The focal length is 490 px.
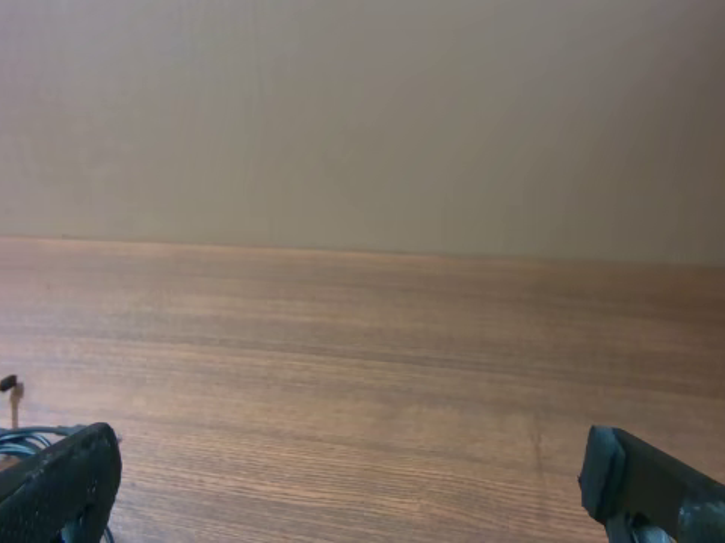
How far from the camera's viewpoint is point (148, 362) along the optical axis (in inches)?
16.95

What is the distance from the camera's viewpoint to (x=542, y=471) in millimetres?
318

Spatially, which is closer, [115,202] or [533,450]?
[533,450]

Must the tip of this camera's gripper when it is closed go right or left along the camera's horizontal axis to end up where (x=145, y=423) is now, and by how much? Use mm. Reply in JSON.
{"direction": "left", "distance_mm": 161}

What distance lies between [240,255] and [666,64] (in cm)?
52.3

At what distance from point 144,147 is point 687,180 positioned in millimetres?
650

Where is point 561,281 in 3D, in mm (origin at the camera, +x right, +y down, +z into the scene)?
(224, 11, 554)

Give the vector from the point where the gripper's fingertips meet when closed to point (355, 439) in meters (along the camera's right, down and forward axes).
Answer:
(-0.004, 0.084, 0.251)

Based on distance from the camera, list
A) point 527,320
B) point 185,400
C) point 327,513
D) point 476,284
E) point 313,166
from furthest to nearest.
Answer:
point 313,166, point 476,284, point 527,320, point 185,400, point 327,513

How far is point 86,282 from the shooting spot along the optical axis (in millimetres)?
570

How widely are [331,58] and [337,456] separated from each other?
418 millimetres

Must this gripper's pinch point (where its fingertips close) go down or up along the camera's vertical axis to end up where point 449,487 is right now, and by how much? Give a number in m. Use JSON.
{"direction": "down", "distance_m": 0.102}

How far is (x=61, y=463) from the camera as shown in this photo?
0.076 metres

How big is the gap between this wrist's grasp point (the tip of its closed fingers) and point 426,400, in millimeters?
297

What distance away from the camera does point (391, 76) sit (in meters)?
0.539

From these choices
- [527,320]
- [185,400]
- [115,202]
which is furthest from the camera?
[115,202]

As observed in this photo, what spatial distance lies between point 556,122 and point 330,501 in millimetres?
451

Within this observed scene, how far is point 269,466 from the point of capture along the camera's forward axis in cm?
32.5

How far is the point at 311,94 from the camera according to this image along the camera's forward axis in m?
0.562

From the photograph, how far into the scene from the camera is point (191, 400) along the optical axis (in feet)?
1.261

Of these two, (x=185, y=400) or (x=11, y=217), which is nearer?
(x=185, y=400)

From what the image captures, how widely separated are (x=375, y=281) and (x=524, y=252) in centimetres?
19.8

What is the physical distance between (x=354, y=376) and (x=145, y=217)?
42.3 cm

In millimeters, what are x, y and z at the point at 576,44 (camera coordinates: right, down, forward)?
(219, -233, 498)

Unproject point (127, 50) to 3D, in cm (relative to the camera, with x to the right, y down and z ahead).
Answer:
(-27.6, -26.0, 56.8)

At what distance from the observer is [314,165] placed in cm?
60.0

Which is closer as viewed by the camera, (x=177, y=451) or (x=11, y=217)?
(x=177, y=451)
